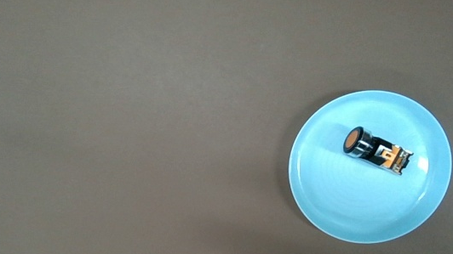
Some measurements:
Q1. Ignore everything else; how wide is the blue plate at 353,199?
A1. 18.5 cm

